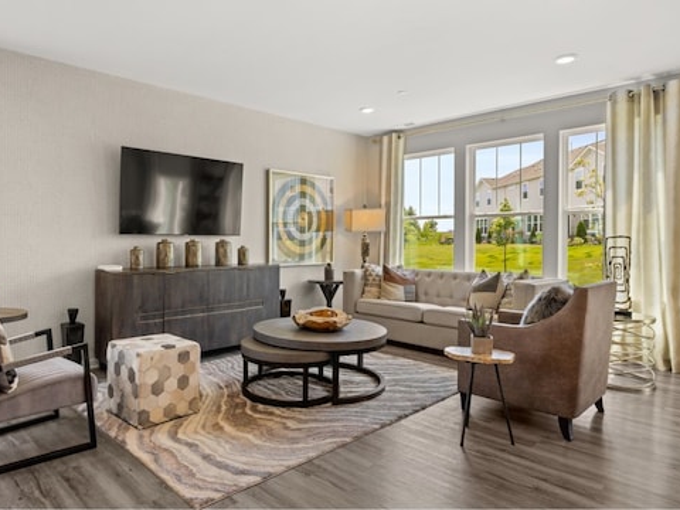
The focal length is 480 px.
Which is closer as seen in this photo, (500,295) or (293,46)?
(293,46)

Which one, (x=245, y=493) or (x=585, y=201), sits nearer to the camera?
(x=245, y=493)

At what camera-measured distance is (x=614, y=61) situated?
161 inches

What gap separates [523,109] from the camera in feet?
17.8

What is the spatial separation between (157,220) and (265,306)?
1403 mm

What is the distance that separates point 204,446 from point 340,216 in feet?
14.4

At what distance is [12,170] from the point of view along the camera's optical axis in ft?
12.4

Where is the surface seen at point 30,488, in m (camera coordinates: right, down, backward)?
(-1.41, 1.06, -2.15)

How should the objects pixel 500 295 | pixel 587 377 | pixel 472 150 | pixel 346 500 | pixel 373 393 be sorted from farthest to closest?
pixel 472 150 → pixel 500 295 → pixel 373 393 → pixel 587 377 → pixel 346 500

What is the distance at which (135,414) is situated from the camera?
2851 millimetres

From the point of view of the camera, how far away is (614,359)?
13.8 feet

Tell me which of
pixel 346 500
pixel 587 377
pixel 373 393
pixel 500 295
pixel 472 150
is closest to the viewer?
pixel 346 500

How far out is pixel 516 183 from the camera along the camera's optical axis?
5597 mm

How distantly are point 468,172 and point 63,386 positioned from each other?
4898 millimetres

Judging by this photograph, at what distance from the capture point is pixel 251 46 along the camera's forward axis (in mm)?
3692

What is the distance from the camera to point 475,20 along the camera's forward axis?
130 inches

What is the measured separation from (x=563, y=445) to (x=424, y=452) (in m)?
0.81

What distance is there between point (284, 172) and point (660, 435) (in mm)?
4391

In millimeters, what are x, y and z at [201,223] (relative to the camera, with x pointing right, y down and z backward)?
(-1445, -333, -4990)

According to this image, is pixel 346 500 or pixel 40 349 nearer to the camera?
pixel 346 500

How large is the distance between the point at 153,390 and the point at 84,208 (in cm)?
212

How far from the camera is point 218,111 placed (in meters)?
5.16

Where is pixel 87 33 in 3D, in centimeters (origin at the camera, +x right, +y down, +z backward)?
(-183, -161, -344)
